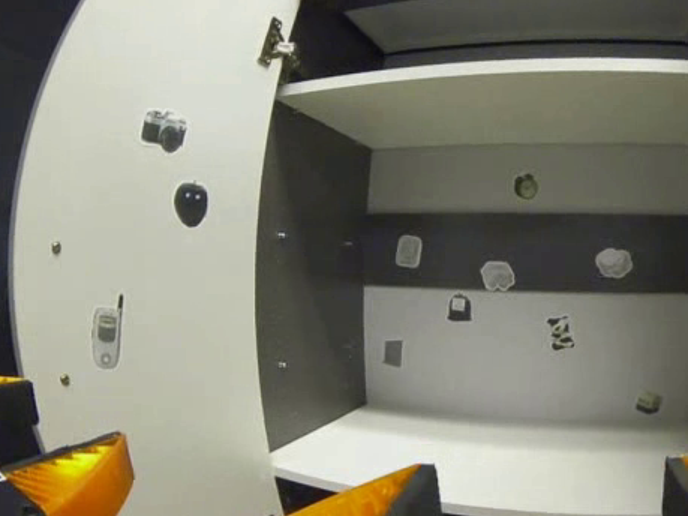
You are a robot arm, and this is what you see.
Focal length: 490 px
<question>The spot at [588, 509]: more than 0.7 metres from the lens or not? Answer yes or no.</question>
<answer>no</answer>
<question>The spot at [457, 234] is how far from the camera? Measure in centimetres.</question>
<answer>67.9 centimetres</answer>
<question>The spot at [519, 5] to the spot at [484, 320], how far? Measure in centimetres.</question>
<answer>48.4 centimetres</answer>
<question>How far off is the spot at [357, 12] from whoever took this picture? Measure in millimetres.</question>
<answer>571 millimetres</answer>
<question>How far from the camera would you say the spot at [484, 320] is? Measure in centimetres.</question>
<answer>65.1 centimetres</answer>
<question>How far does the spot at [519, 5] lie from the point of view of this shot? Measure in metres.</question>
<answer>0.489 metres</answer>
